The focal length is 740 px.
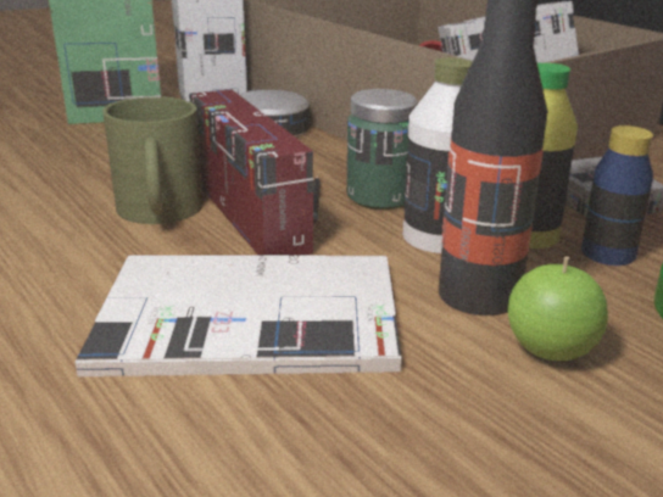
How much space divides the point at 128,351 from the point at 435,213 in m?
0.245

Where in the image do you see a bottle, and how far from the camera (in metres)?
(619, 199), 0.536 metres

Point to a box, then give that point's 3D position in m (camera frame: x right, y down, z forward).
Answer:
(255, 173), at (-0.054, -0.054, 0.539)

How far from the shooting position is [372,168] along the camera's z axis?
0.627m

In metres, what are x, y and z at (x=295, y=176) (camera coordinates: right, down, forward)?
(-0.025, -0.052, 0.540)

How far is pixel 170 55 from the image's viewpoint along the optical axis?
1.136m

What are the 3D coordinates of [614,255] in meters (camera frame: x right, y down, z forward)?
(0.220, 0.005, 0.557)

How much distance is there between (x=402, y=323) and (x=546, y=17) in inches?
16.77

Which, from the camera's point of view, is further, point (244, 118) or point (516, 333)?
point (244, 118)

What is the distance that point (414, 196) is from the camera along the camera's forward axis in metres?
0.571

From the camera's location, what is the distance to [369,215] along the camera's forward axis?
2.102 ft

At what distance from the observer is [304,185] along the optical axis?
54.6cm

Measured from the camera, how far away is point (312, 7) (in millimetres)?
948

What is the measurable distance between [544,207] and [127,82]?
1.615 ft

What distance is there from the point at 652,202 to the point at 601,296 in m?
0.258

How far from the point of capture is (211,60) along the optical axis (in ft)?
2.856

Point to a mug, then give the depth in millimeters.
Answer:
(152, 145), 570 millimeters

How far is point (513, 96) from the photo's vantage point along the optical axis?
43.2 centimetres
